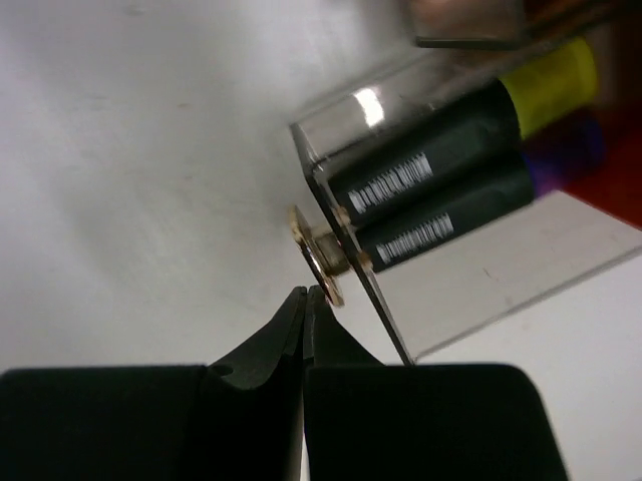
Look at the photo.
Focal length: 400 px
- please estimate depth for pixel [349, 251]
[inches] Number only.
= 5.9
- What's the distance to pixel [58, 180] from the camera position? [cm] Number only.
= 15.3
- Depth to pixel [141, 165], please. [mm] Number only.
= 155
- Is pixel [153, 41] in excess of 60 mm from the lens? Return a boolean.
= True
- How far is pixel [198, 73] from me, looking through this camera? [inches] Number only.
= 5.7
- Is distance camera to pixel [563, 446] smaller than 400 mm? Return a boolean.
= True
